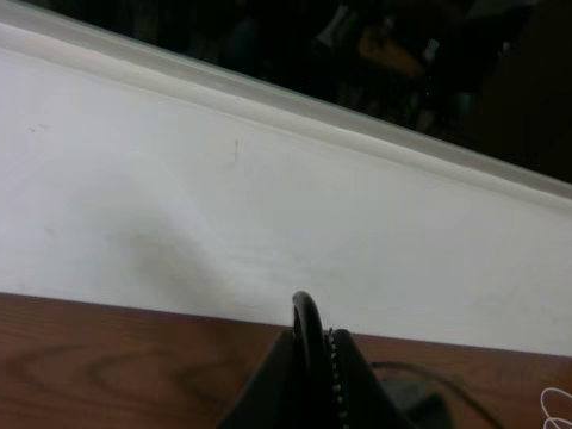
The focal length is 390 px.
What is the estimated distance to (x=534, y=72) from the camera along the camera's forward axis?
105.2 cm

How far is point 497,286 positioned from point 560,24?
82.8 cm

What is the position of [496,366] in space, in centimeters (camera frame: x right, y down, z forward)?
(43.2, 31.2, 76.0)

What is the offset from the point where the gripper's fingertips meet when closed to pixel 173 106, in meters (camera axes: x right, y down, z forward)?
(-0.119, -0.143, 0.305)

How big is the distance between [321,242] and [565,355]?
0.738m

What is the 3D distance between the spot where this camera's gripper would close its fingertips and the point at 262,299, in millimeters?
532

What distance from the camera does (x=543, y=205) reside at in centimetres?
53.4

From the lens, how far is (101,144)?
422mm

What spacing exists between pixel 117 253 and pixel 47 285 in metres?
0.122

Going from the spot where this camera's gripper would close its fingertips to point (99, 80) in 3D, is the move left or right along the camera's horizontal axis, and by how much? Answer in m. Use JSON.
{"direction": "left", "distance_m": 0.182}

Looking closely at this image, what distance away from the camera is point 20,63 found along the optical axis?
14.42 inches

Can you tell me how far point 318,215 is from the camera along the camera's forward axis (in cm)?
50.9

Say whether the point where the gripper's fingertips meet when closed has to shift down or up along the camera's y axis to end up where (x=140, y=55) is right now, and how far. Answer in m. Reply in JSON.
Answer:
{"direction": "up", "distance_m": 0.191}

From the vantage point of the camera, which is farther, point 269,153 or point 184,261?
point 184,261

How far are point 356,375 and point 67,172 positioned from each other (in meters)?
0.456

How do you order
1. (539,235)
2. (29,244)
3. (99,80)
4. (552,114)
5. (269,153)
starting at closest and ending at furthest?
(99,80) < (269,153) < (29,244) < (539,235) < (552,114)

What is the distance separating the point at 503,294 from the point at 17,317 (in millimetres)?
758

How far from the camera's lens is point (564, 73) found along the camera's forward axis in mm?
961

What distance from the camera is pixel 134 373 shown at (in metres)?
0.530

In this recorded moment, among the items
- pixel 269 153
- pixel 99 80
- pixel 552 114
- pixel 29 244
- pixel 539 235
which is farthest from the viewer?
pixel 552 114

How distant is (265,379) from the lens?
0.069m

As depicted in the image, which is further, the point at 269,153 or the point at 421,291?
the point at 421,291

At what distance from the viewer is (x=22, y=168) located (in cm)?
43.6

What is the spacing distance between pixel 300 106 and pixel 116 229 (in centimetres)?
27.5

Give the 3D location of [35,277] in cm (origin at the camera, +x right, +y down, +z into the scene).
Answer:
(-33.7, 8.5, 54.4)

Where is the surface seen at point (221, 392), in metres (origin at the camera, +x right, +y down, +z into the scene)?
(-0.090, 0.249, 0.547)

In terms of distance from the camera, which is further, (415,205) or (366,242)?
(366,242)
